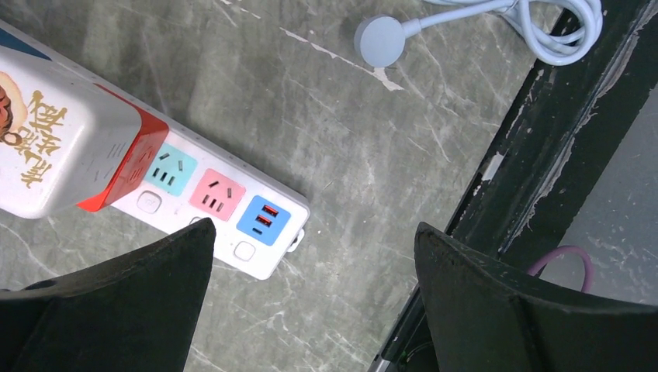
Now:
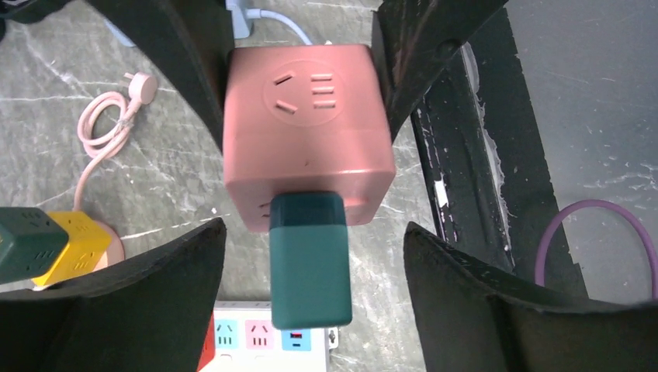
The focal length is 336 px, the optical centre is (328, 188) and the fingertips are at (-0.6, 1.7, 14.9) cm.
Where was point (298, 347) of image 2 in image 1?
[257, 235]
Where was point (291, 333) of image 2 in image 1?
[258, 215]
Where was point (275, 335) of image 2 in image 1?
[238, 207]
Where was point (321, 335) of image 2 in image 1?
[291, 236]
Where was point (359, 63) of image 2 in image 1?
out of view
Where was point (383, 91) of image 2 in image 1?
out of view
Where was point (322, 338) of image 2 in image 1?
[290, 238]
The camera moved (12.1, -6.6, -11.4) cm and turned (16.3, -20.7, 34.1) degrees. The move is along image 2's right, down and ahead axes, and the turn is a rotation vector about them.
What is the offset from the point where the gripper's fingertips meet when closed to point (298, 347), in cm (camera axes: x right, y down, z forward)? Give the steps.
Same point in image 1: (257, 235)
Lens distortion: small
Without the rotation = (257, 235) rotated by (-16.3, 20.7, -34.1) degrees = (446, 334)
Shift in x = 446 - 298 = 148 px
Pixels from centre = 446 - 328 = 118 px
Depth = (focal length * move right - pixels from centre * move ahead) / shift = (336 * 12.1 - 118 * (-11.4)) / 148 = (4065.6 - (-1345.2)) / 148 = 5410.8 / 148 = 36.6 cm
Right of the camera: about -3.3 cm
Down from the camera: about 17.5 cm
From the fingertips = (right, down, depth) - fingertips = (-3.3, 17.5, 36.6) - (-0.6, 1.7, 14.9) = (-2.7, 15.8, 21.7) cm
Between the fingers? no
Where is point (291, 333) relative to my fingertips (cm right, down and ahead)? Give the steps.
Same point in image 1: (258, 215)
Lens distortion: small
Without the rotation = (258, 215) rotated by (-16.3, 20.7, -34.1) degrees = (433, 313)
Shift in x = 433 - 291 = 142 px
Pixels from centre = 433 - 328 = 105 px
Depth = (focal length * move right - pixels from centre * move ahead) / shift = (336 * 12.1 - 105 * (-11.4)) / 142 = (4065.6 - (-1197)) / 142 = 5262.6 / 142 = 37.1 cm
Right of the camera: about -4.1 cm
Down from the camera: about 16.2 cm
From the fingertips = (right, down, depth) - fingertips = (-4.1, 16.2, 37.1) - (-0.6, 1.7, 14.9) = (-3.5, 14.5, 22.2) cm
Between the fingers? no
